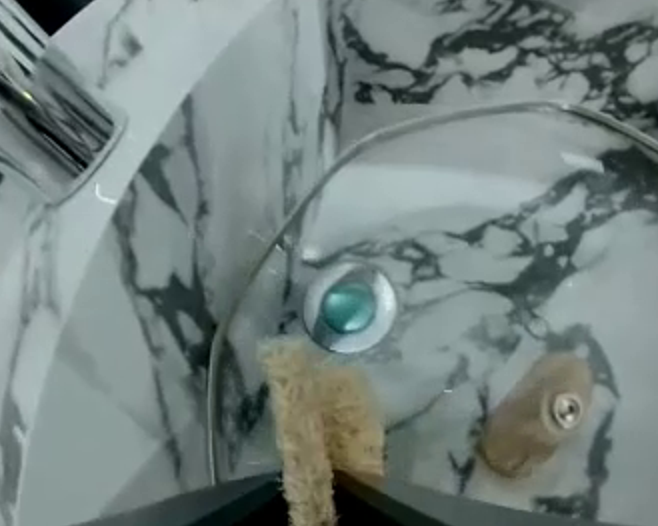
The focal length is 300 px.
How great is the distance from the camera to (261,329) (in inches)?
6.57

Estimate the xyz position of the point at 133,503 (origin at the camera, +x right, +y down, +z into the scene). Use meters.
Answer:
(-0.076, 0.088, 0.078)

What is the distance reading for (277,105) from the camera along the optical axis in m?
0.15

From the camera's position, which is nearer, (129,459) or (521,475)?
(129,459)

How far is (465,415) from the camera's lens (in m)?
0.14

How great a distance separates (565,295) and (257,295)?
0.18 metres

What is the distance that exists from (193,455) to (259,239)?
11.2 cm

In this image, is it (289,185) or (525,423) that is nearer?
(525,423)

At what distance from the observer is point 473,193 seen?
204 millimetres

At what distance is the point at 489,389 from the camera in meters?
0.14

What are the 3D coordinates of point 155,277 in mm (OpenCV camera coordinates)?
(-59, 3, 94)

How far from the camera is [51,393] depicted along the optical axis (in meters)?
0.06

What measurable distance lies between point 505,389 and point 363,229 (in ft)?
0.44

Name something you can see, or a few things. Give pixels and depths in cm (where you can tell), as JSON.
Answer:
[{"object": "glass pot lid", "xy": [643, 323]}, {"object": "teal drain", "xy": [349, 307], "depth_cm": 18.5}, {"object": "marble sink", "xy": [567, 41]}]

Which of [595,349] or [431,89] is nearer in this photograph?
[595,349]

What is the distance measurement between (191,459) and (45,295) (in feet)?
0.31

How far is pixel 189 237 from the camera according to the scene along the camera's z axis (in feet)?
0.35

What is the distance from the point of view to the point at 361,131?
0.26 m
